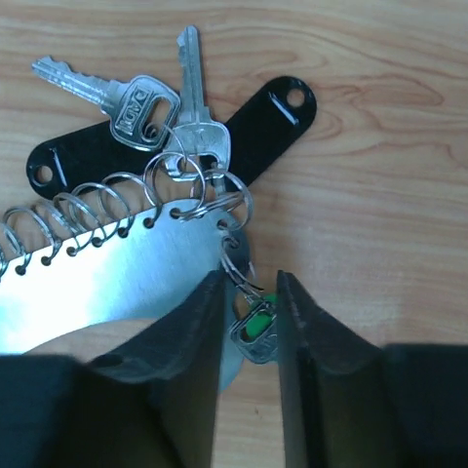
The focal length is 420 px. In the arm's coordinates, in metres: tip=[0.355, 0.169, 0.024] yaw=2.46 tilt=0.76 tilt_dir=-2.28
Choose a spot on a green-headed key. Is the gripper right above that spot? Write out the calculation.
Green-headed key: pixel (258, 318)
Spot straight below the gripper: (234, 277)
Gap right in the picture: about 0.010 m
Gap up in the picture: about -0.017 m
Picture right, in the arm's axes = (cos(yaw), sin(yaw)) = (cos(2.46), sin(2.46)) = (-0.777, 0.630)
Picture up, in the arm's axes = (-sin(yaw), cos(yaw)) = (-0.630, -0.777)
Move = gap right * picture right + gap up * picture up = 0.010 * (-0.777, 0.630) + (-0.017) * (-0.630, -0.777) = (0.003, 0.020) m
Goal = tip + move = (0.355, 0.169) + (0.003, 0.020) = (0.358, 0.189) m
Distance to move = sqrt(0.003^2 + 0.020^2) = 0.02022 m
Lined up (within 0.02 m)? 0.02022 >= 0.02, so no
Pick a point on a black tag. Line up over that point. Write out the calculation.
Black tag: pixel (265, 113)
Spot straight below the gripper: (234, 277)
Gap right in the picture: about 0.013 m
Gap up in the picture: about 0.059 m
Picture right, in the arm's axes = (cos(yaw), sin(yaw)) = (cos(2.46), sin(2.46)) = (-0.777, 0.630)
Picture up, in the arm's axes = (-sin(yaw), cos(yaw)) = (-0.630, -0.777)
Move = gap right * picture right + gap up * picture up = 0.013 * (-0.777, 0.630) + 0.059 * (-0.630, -0.777) = (-0.047, -0.038) m
Goal = tip + move = (0.355, 0.169) + (-0.047, -0.038) = (0.308, 0.131) m
Distance to move = sqrt((-0.047)^2 + (-0.038)^2) = 0.060 m
Lined up before the move (within 0.02 m)? 0.060 >= 0.02, so no
